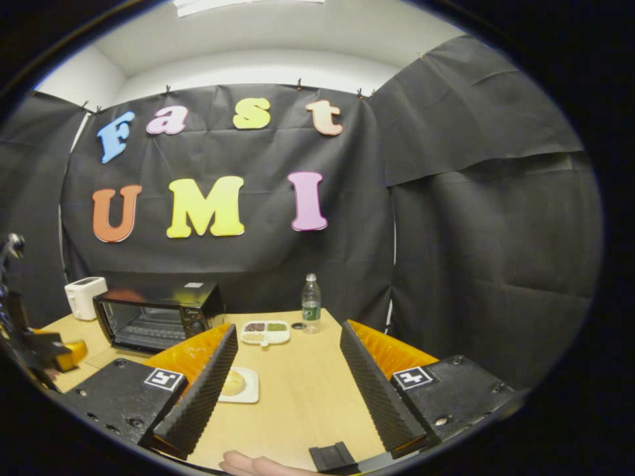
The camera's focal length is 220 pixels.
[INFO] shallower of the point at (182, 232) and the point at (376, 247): The point at (182, 232)
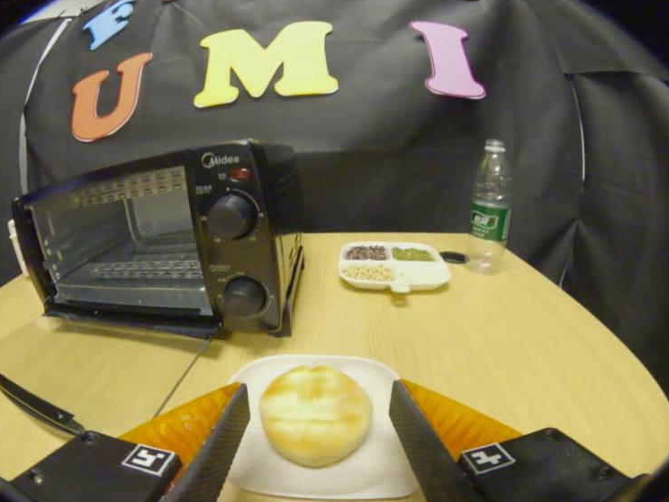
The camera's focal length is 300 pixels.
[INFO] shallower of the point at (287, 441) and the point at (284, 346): The point at (287, 441)
